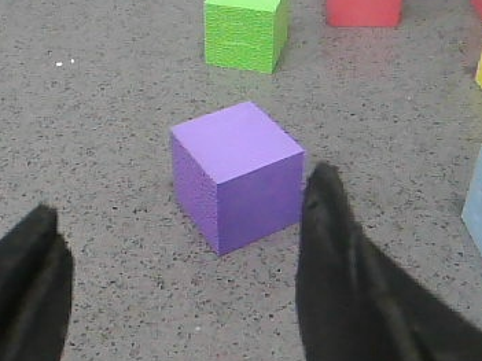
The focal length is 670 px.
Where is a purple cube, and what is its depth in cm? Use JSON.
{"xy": [239, 166], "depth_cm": 38.4}
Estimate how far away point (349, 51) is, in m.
0.595
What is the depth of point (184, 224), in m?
0.431
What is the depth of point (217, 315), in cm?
37.3
